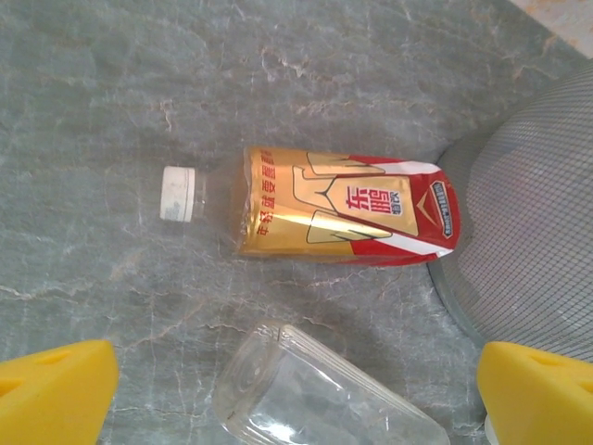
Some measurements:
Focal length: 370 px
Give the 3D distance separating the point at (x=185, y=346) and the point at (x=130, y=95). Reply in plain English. The actual distance between the point at (x=185, y=346) and the point at (x=130, y=95) is close to 6.5 inches.
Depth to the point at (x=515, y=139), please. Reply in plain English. In this image, the depth of the point at (x=515, y=139) is roughly 9.4 inches.
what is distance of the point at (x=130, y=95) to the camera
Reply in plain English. Along the camera's viewing axis, the point at (x=130, y=95) is 9.4 inches out.
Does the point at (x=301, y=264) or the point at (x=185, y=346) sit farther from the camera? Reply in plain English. Of the two, the point at (x=301, y=264) and the point at (x=185, y=346), the farther is the point at (x=301, y=264).
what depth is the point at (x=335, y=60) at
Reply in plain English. The scene depth at the point at (x=335, y=60) is 11.8 inches.
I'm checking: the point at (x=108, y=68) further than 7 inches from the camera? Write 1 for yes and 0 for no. 1
